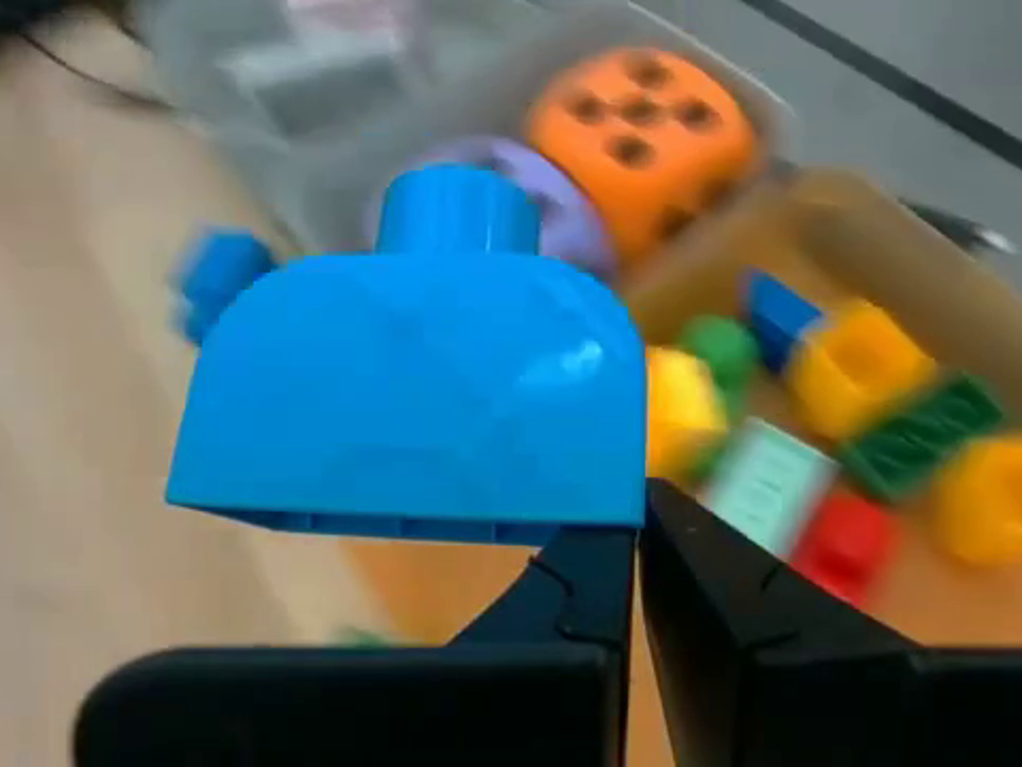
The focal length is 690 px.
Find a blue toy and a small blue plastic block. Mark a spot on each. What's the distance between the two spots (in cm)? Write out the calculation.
Blue toy: pixel (416, 401), depth ≈ 9.0 cm
Small blue plastic block: pixel (226, 263), depth ≈ 34.0 cm
Difference across the image ≈ 16.1 cm
Depth difference = 34.0 − 9.0 = 25.0 cm
Straight-line distance = √(difference across the image² + depth difference²) = √(16.1² + 25.0²) = 29.7 cm
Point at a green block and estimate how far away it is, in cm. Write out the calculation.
Pixel: (903, 448)
Edge pixels: (859, 481), (991, 395)
Apparent size = √((991 − 859)² + (481 − 395)²) = 158 px
True size ≈ 6.5 cm
Distance from the camera = focal length × true size ÷ apparent size = 690 × 6.5 ÷ 158 = 28.4 cm
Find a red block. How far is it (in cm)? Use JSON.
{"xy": [842, 550], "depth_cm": 24.3}
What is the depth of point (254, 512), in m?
0.092
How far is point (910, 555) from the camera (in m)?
0.274
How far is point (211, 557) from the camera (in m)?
0.302
